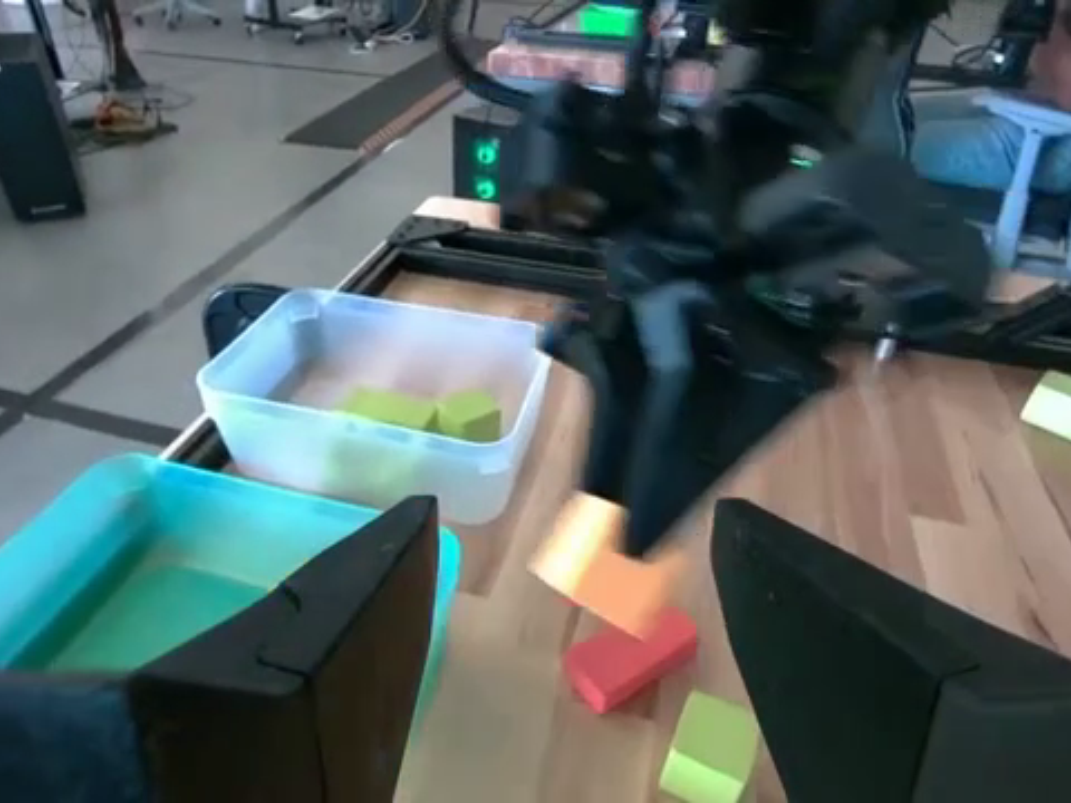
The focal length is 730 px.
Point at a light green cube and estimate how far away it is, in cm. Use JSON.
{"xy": [708, 766], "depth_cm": 27.4}
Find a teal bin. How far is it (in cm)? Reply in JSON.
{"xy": [163, 543], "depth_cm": 37.8}
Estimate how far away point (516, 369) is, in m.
0.491
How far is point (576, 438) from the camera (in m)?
0.481
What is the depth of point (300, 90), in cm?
460.7
